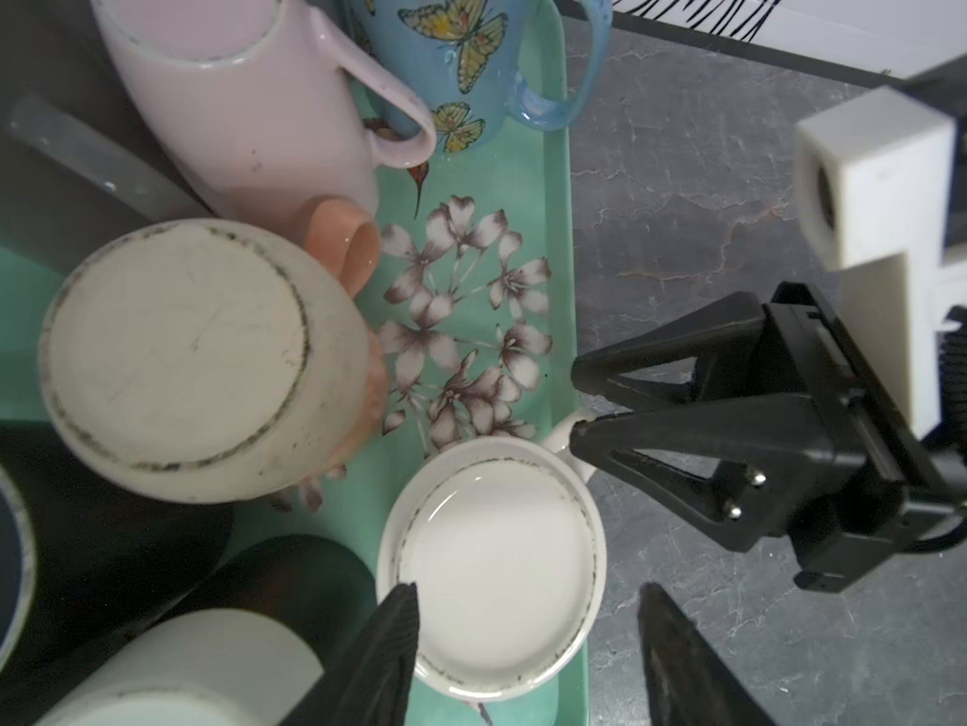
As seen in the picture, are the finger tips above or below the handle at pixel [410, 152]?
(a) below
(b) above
a
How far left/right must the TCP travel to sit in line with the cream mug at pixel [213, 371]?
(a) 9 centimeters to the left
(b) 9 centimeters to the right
a
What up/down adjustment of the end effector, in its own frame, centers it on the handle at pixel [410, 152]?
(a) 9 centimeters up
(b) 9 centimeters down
a
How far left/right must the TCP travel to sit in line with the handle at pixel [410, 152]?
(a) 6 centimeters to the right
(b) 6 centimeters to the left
b
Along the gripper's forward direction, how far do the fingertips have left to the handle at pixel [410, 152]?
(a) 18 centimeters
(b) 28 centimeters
a
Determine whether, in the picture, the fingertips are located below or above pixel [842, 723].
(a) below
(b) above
b
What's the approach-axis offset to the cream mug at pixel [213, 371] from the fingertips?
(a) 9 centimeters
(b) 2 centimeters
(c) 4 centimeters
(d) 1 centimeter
c
